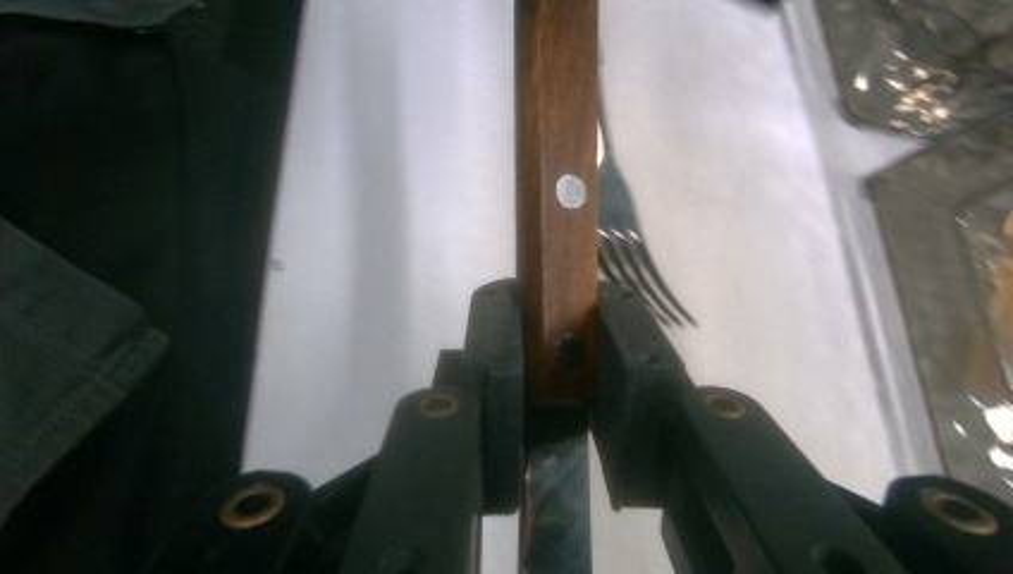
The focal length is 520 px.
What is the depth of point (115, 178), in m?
0.191
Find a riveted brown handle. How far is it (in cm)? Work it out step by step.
Pixel: (557, 328)
Edges: (517, 203), (596, 203)
Apparent size = 596 − 517 = 79 px
Actual size ≈ 1.2 cm
Depth = focal length × actual size ÷ apparent size = 520 × 1.2 ÷ 79 = 7.9 cm
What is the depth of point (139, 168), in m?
0.196
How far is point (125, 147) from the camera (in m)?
0.196
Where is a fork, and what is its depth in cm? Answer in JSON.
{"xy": [627, 266], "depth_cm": 17.8}
